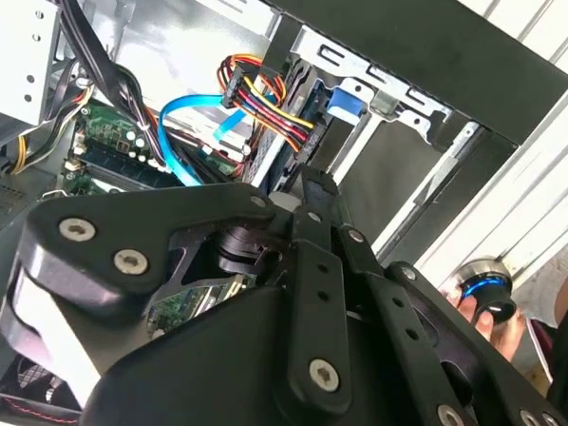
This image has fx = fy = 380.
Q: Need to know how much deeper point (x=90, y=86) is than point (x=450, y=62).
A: Approximately 0.132 m.
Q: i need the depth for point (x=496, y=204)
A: Approximately 0.410 m.
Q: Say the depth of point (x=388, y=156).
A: Approximately 0.302 m.
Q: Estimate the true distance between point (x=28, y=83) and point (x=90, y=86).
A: Approximately 0.127 m.
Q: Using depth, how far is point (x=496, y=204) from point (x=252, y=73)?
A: Approximately 0.338 m.
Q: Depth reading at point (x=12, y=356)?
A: Approximately 0.349 m.
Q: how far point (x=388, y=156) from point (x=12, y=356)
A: Approximately 0.383 m.
